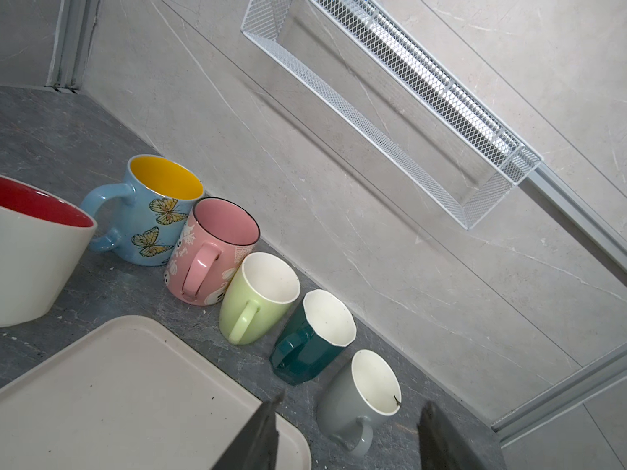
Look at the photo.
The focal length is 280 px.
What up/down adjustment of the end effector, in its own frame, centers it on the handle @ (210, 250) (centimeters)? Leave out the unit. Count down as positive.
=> 5.2
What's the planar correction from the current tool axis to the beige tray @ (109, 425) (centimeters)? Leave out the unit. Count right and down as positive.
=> (-21.9, 15.4)
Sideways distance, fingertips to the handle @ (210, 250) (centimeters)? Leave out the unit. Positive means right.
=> -16.2
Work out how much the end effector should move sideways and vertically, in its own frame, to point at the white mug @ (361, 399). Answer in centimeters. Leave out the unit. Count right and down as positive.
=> (0.7, 20.1)
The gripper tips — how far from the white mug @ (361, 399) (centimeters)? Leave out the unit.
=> 25.6
